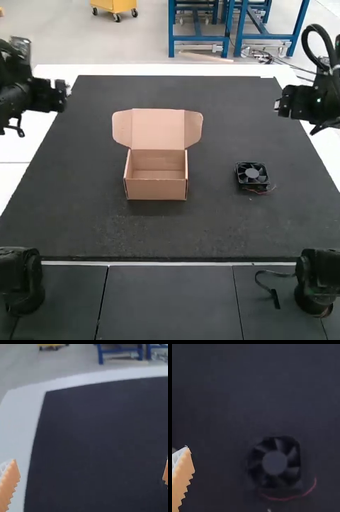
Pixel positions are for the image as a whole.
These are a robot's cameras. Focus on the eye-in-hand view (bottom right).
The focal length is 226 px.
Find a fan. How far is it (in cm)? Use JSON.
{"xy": [275, 464], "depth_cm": 36.9}
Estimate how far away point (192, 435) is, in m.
0.449
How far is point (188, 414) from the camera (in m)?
0.472
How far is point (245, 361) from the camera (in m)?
0.510
